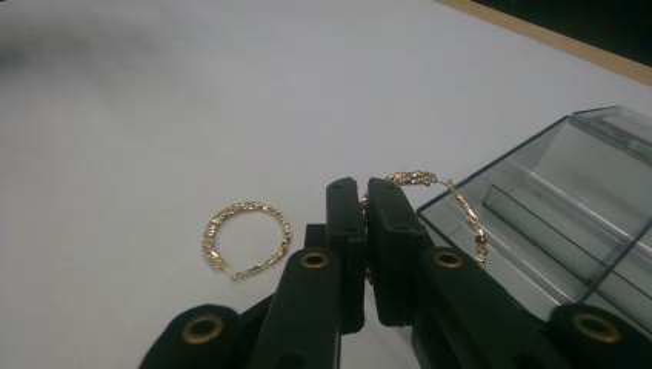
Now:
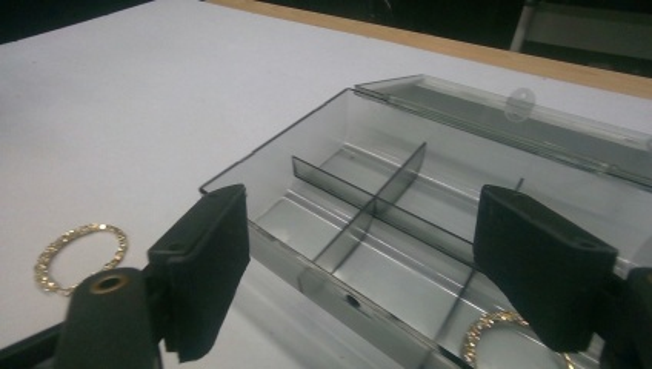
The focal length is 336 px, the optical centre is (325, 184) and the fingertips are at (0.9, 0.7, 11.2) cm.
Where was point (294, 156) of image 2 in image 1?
[494, 185]
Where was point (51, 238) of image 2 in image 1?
[214, 206]
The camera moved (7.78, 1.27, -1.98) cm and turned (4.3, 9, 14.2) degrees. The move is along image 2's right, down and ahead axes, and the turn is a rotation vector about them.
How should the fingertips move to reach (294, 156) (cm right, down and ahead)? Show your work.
Match in image 1: (494, 185)
Lens distortion: small
With the camera's turn undone = (494, 185) rotated by (-4.3, -9, -14.2) degrees = (431, 177)
Parallax in x = 431 − 294 = 137 px
Pixels from centre = 431 − 325 = 106 px
Depth = (focal length × move right − pixels from centre × move ahead) ÷ parallax = (336 × 7.78 − 106 × (-1.98)) ÷ 137 = (2614.08 − (-209.88)) ÷ 137 = 2823.96 ÷ 137 = 20.6 cm
Right of the camera = (x − centre x) × depth ÷ focal length = (294 − 325) × 20.6 ÷ 336 = -1.9 cm
Down from the camera = (y − centre y) × depth ÷ focal length = (156 − 184) × 20.6 ÷ 336 = -1.7 cm
From the fingertips = (right, down, depth) − fingertips = (-1.9, -1.7, 20.6) − (0.9, 0.7, 11.2) = (-2.8, -2.4, 9.4) cm
Would the fingertips close on that exact spot? no
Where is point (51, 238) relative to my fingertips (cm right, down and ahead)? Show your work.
Match in image 1: (214, 206)
Lens distortion: small
With the camera's turn undone = (214, 206) rotated by (-4.3, -9, -14.2) degrees = (164, 269)
Parallax in x = 164 − 51 = 113 px
Pixels from centre = 164 − 325 = -161 px
Depth = (focal length × move right − pixels from centre × move ahead) ÷ parallax = (336 × 7.78 − (-161) × (-1.98)) ÷ 113 = (2614.08 − 318.78) ÷ 113 = 2295.3 ÷ 113 = 20.3 cm
Right of the camera ≈ -16.8 cm
Down from the camera ≈ 3.3 cm
From the fingertips = (right, down, depth) − fingertips = (-16.8, 3.3, 20.3) − (0.9, 0.7, 11.2) = (-17.7, 2.6, 9.1) cm
Would the fingertips close on that exact spot? no
